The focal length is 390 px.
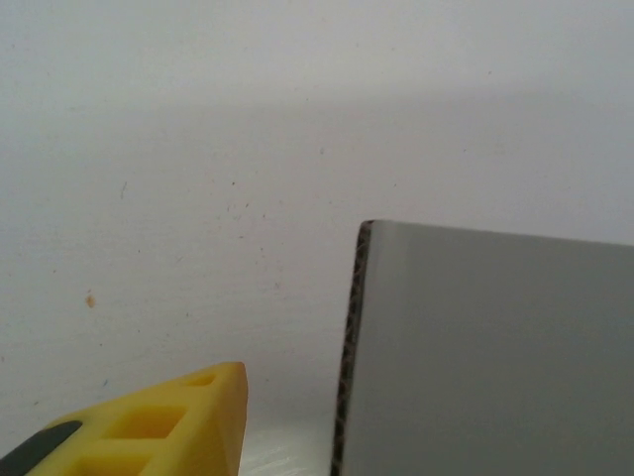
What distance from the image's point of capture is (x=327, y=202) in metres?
0.152

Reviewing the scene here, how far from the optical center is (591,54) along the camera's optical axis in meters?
0.252

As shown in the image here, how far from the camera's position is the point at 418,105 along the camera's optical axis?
18.3 centimetres

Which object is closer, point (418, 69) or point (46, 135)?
point (46, 135)

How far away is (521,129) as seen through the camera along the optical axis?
20.6 centimetres

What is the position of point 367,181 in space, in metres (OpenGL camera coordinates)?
(0.022, 0.023, -0.161)

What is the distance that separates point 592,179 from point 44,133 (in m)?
0.261

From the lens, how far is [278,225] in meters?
0.142

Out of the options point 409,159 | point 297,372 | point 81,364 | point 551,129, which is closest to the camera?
point 81,364

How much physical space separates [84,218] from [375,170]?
109 millimetres

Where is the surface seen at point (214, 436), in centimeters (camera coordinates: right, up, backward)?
(-1.8, -3.5, -6.8)

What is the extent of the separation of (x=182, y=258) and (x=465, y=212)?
0.404ft

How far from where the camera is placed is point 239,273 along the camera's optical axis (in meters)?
0.132

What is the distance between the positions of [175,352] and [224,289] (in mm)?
24

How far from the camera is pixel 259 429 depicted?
4.79 inches

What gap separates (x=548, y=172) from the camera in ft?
0.673

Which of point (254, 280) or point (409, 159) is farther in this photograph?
point (409, 159)
